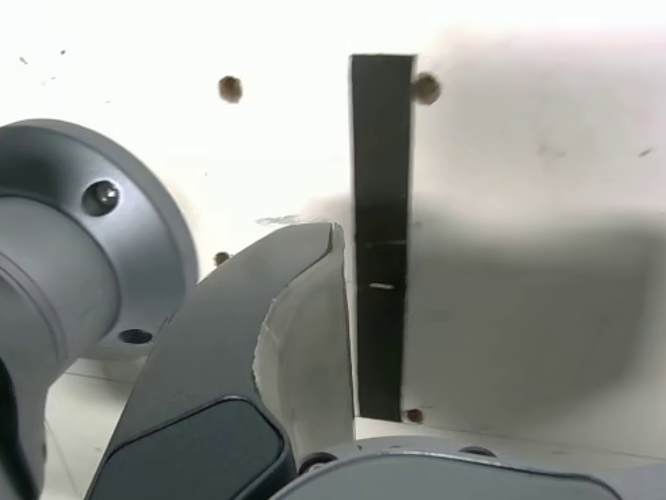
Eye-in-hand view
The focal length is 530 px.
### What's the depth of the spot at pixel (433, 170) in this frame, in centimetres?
It's roughly 17.5 centimetres from the lens.

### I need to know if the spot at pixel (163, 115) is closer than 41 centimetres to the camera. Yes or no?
Yes.

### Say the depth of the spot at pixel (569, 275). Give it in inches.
I'd say 7.1 inches.

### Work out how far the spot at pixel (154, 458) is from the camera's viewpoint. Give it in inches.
Somewhere near 2.6 inches.

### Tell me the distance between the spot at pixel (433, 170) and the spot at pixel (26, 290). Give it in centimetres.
Best guess: 13.3 centimetres.

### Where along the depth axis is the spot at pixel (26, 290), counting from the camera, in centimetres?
16.0 centimetres from the camera.

